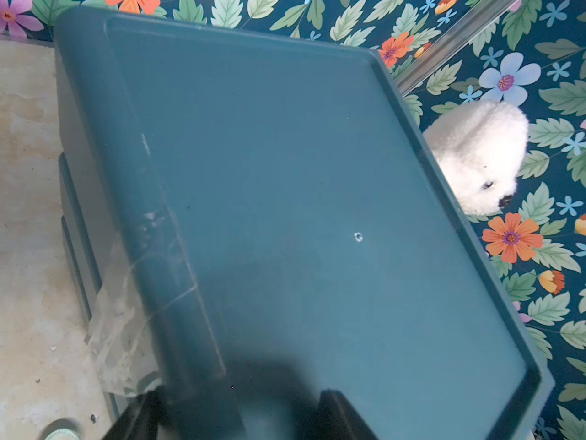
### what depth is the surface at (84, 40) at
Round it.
~9cm.

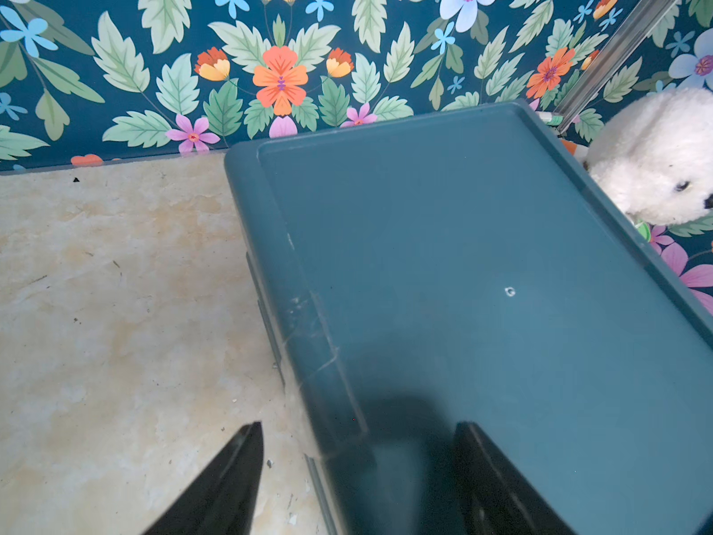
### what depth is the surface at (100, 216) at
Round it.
~35cm.

